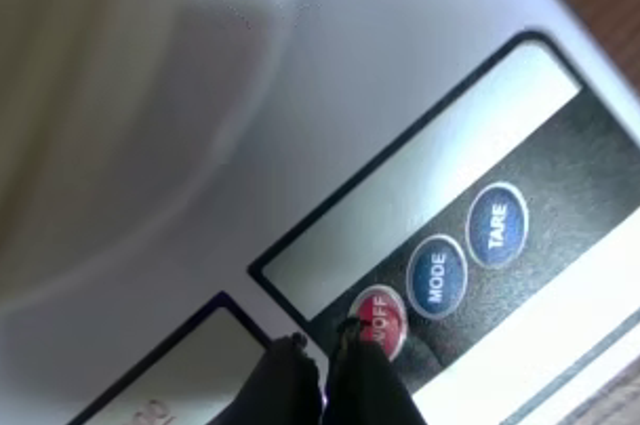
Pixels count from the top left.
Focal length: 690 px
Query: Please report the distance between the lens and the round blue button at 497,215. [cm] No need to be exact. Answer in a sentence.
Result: From where the picture was taken, the round blue button at 497,215 is about 12 cm away.
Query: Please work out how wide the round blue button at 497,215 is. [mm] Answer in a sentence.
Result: In reality, the round blue button at 497,215 is 11 mm wide.
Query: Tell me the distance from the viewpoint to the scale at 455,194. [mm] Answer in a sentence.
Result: The distance from the camera to the scale at 455,194 is 123 mm.
